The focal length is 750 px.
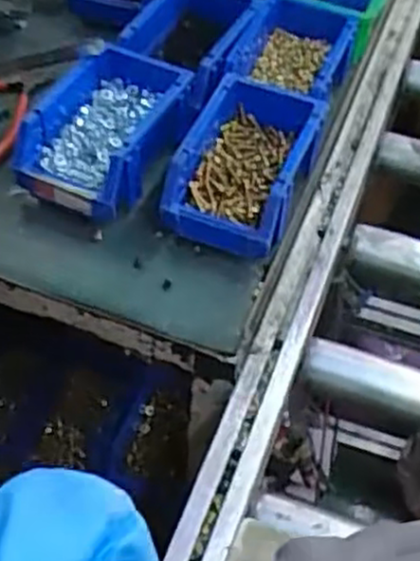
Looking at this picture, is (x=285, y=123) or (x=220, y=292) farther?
(x=285, y=123)

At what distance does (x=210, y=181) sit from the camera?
677mm

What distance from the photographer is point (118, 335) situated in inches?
24.68

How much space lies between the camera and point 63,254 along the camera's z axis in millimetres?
669

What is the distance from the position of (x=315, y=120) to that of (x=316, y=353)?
21.4cm

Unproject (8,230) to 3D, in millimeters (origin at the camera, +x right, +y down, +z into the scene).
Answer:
(-180, -45, 685)

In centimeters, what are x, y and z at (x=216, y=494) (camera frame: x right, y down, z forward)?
(0.5, 15.9, 56.0)

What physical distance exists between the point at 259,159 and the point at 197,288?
0.145m

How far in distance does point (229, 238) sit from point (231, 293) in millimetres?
50

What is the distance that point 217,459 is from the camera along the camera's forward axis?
22.36 inches

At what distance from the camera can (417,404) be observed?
2.071ft

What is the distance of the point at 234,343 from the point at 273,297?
2.95 inches

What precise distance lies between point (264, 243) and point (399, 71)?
387 millimetres

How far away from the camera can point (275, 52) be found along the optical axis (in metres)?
0.796

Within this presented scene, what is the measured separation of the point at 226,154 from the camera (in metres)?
0.689

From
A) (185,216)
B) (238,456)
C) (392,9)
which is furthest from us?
(392,9)

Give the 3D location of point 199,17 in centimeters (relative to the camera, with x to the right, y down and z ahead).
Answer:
(-1.1, -28.2, 80.6)

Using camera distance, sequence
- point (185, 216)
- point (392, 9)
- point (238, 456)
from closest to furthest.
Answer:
1. point (238, 456)
2. point (185, 216)
3. point (392, 9)

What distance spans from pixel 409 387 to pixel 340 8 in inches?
16.38

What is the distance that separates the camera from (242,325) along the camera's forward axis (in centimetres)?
60.9

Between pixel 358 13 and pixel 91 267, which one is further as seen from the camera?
pixel 358 13

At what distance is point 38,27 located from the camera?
0.901 meters

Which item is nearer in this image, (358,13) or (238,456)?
(238,456)
